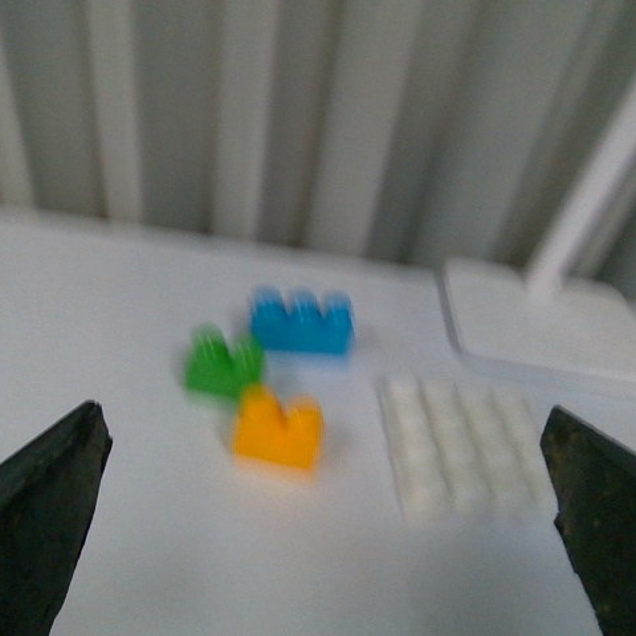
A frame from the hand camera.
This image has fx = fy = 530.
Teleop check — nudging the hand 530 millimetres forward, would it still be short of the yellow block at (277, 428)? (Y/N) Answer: N
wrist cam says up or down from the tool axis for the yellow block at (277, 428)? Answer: down
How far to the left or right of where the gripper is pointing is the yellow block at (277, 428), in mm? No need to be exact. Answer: left 3
